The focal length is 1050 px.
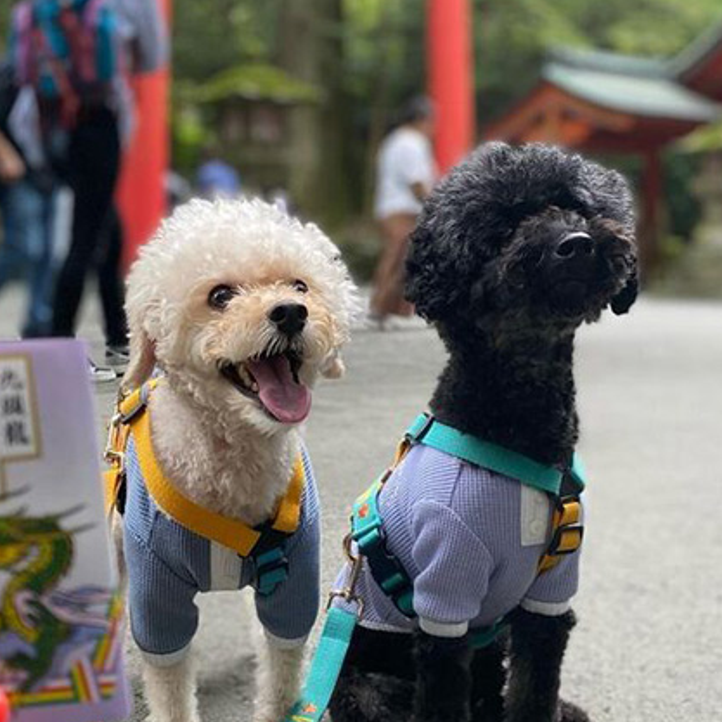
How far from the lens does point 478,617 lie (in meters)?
1.59

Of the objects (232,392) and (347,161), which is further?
(347,161)

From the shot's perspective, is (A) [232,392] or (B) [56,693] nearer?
(B) [56,693]

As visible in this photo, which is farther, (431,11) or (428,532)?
(431,11)

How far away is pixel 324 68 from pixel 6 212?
41.9 feet

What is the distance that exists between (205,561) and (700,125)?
16118 millimetres

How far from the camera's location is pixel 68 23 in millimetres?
3425

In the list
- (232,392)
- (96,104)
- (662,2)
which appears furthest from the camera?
(662,2)

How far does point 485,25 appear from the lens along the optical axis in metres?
17.7

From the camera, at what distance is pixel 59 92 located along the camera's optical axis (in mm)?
3470

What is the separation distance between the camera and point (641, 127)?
16.5 m

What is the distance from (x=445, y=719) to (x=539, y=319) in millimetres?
617

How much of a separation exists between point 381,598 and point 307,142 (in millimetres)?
14541

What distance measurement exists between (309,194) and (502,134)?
345 cm

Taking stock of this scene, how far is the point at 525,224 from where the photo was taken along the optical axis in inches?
57.4

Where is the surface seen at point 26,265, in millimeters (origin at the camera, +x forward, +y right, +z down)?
(5503, -1747, -498)

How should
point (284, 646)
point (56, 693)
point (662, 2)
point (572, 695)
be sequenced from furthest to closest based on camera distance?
point (662, 2), point (572, 695), point (284, 646), point (56, 693)

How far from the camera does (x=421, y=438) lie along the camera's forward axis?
1.59m

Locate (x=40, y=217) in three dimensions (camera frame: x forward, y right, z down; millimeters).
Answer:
(5257, -1601, -719)

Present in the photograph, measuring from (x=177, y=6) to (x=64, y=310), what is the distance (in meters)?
16.8

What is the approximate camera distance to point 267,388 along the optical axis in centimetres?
135

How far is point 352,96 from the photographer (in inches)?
703

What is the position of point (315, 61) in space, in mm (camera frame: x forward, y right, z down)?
(17021, -730, -4861)
